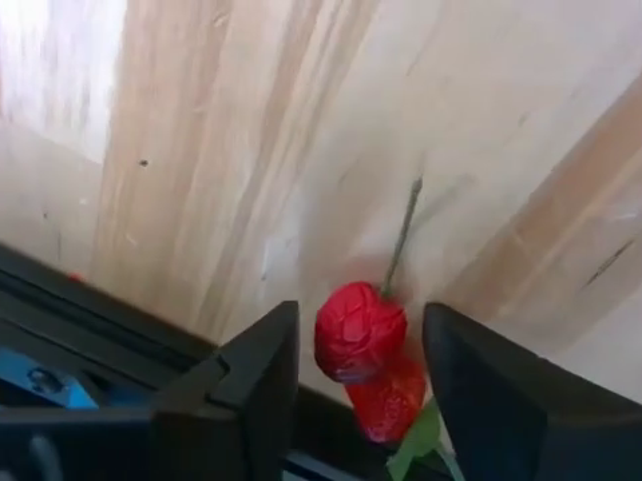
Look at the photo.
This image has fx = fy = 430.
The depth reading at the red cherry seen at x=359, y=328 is 97 mm.
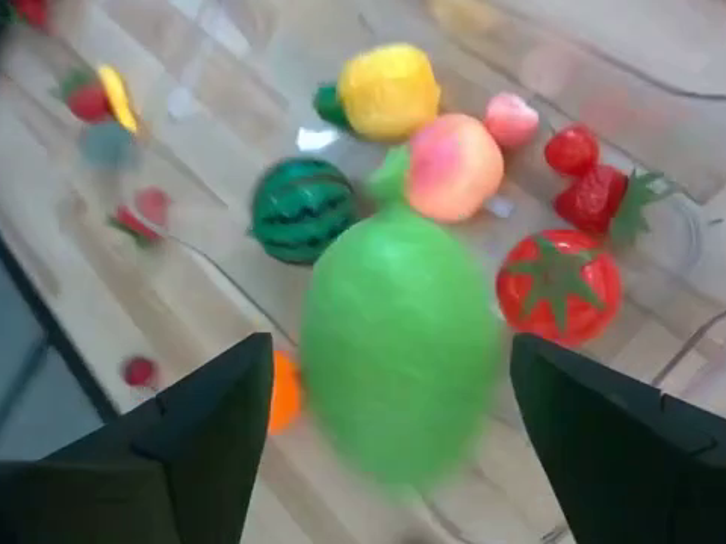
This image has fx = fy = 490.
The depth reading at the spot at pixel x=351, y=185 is 288 mm.
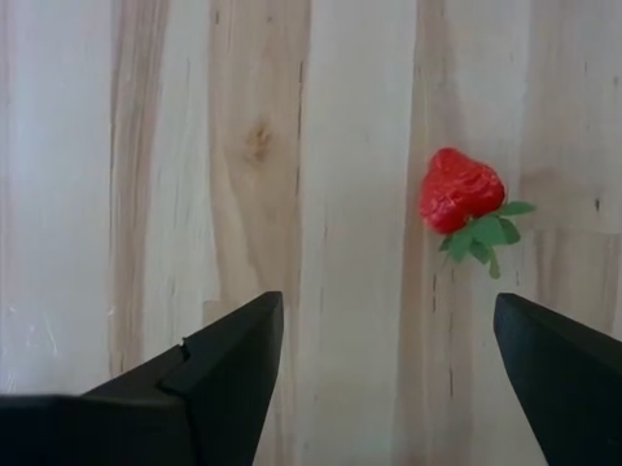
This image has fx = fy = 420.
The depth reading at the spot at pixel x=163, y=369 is 68 mm.
